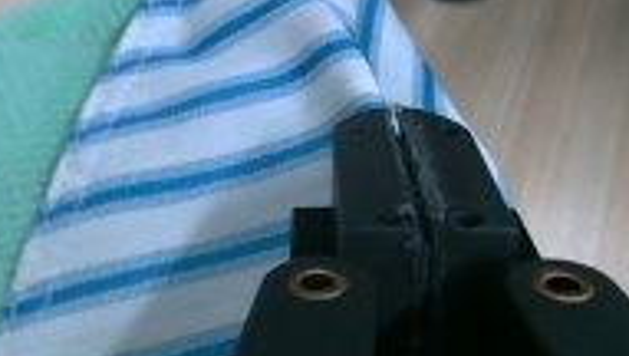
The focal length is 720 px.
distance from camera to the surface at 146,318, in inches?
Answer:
5.0 in
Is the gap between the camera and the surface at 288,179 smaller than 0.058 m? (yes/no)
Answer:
No
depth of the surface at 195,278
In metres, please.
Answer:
0.134 m
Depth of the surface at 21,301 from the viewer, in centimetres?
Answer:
12.1 cm
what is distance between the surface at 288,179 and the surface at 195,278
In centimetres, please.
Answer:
2.6 cm
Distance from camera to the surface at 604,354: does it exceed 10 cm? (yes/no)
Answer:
No
